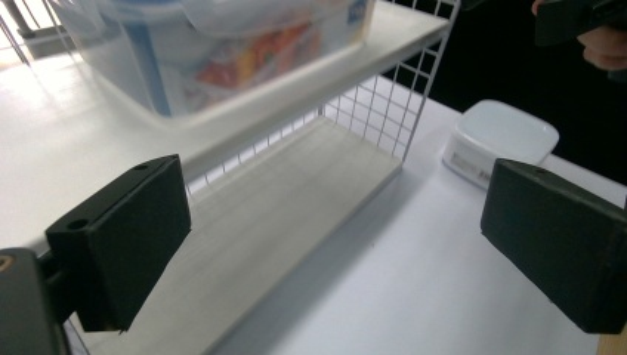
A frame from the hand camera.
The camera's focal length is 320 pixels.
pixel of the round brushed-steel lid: Round brushed-steel lid not visible.
box (x, y): [222, 45]
